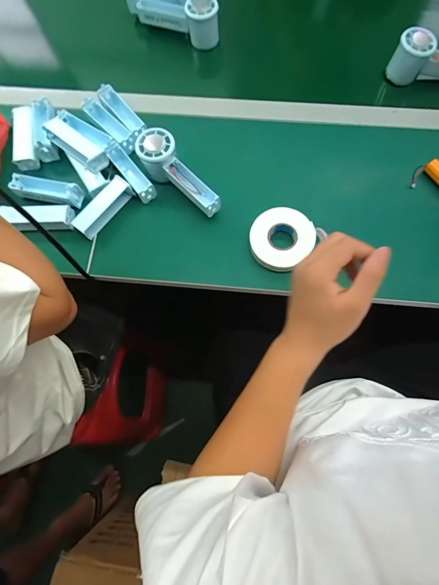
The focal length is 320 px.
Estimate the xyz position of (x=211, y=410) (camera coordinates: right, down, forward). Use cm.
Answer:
(-2.4, 42.2, 115.6)

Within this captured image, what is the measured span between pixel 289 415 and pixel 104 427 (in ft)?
1.880

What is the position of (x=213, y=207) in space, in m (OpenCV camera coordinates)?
(-0.008, -0.125, 0.476)

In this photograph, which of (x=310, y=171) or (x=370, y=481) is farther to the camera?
(x=310, y=171)

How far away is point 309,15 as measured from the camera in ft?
2.696

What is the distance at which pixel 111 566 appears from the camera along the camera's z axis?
668 mm

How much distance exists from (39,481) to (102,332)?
710mm

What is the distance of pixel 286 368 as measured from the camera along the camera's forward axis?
355mm

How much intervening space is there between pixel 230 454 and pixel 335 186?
532 millimetres

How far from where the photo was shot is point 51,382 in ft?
1.734

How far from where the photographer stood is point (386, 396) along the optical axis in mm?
470

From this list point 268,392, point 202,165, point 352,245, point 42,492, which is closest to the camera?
point 352,245

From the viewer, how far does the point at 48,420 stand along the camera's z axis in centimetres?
53.6

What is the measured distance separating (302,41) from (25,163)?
892mm

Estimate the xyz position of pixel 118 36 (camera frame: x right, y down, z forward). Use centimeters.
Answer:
(-29.9, -77.0, 99.6)

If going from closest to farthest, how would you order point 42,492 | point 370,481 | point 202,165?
1. point 370,481
2. point 202,165
3. point 42,492

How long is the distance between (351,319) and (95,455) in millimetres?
1060

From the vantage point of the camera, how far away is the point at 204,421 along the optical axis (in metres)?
1.154

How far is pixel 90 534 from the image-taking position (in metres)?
0.774

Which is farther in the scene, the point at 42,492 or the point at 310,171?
the point at 42,492

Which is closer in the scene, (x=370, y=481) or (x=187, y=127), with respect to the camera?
(x=370, y=481)

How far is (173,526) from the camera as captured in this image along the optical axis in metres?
0.270

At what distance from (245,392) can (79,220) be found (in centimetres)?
34.6
